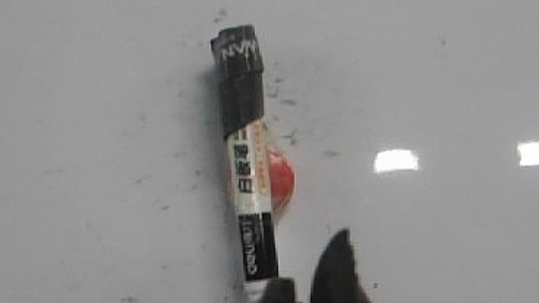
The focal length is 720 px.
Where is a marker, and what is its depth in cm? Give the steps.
Location: (235, 49)
Opposite edges: (229, 164), (266, 159)
Apparent size = sqrt((266 - 229)**2 + (164 - 159)**2) = 37 px
True size ~ 1.6 cm
Depth = focal length * true size / apparent size = 720 * 1.6 / 37 = 31.1 cm
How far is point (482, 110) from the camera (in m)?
0.325
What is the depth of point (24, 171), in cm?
32.4
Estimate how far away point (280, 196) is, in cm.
31.3
